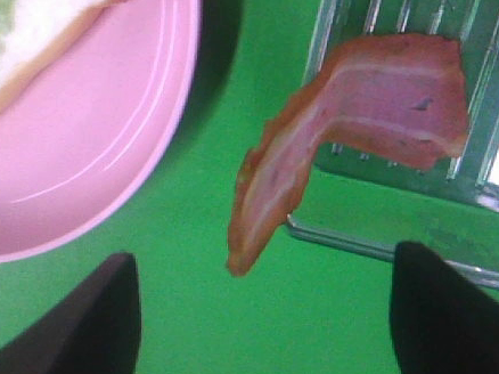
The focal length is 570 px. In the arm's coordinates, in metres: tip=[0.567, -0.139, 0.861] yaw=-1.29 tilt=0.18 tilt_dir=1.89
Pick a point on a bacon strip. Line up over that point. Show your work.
Bacon strip: pixel (384, 98)
Where the gripper would land: (278, 210)
Offset right in the picture: about 0.029 m
Offset up in the picture: about 0.018 m
Picture right, in the arm's axes = (cos(yaw), sin(yaw)) = (cos(-1.29), sin(-1.29)) = (0.277, -0.961)
Picture up, in the arm's axes = (-sin(yaw), cos(yaw)) = (0.961, 0.277)
Move = offset right * picture right + offset up * picture up = 0.029 * (0.277, -0.961) + 0.018 * (0.961, 0.277) = (0.025, -0.023) m
New position = tip + move = (0.567, -0.139) + (0.025, -0.023) = (0.592, -0.162) m
Distance to move = sqrt(0.025^2 + (-0.023)^2) = 0.034 m
Lined up before the move (within 0.02 m)? 0.034 >= 0.02, so no
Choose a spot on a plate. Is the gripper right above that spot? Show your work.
Plate: pixel (70, 151)
Where the gripper would land: (278, 210)
Offset right in the picture: about -0.093 m
Offset up in the picture: about -0.017 m (measured in the arm's xy plane; from this camera angle, the point appears above the landing spot)
Picture right, in the arm's axes = (cos(yaw), sin(yaw)) = (cos(-1.29), sin(-1.29)) = (0.277, -0.961)
Picture up, in the arm's axes = (-sin(yaw), cos(yaw)) = (0.961, 0.277)
Move = offset right * picture right + offset up * picture up = -0.093 * (0.277, -0.961) + (-0.017) * (0.961, 0.277) = (-0.042, 0.085) m
New position = tip + move = (0.567, -0.139) + (-0.042, 0.085) = (0.525, -0.054) m
Distance to move = sqrt((-0.042)^2 + 0.085^2) = 0.095 m
Lined up (within 0.02 m)? 0.095 >= 0.02, so no
